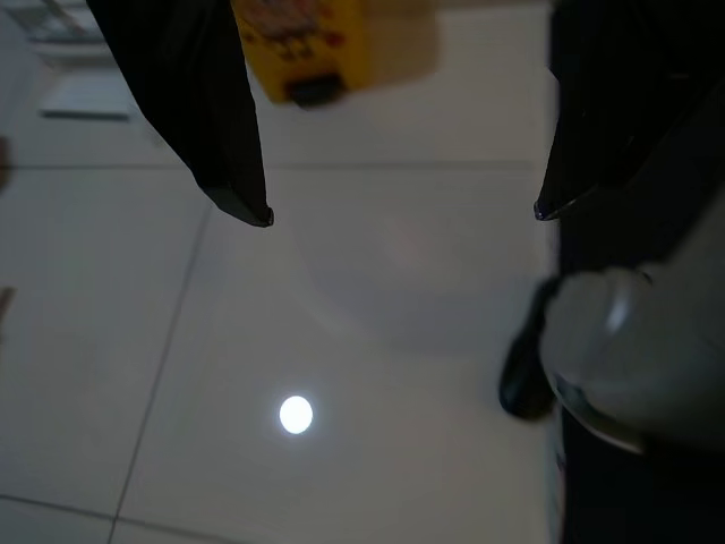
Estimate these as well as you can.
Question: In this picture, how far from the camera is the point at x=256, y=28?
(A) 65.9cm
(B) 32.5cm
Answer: A

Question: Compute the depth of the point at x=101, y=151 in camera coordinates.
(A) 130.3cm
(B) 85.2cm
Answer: B

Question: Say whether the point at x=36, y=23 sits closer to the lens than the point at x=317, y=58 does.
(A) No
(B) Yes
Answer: A

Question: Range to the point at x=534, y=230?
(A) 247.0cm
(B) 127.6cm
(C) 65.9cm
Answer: C

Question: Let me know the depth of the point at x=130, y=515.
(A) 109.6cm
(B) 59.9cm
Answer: B

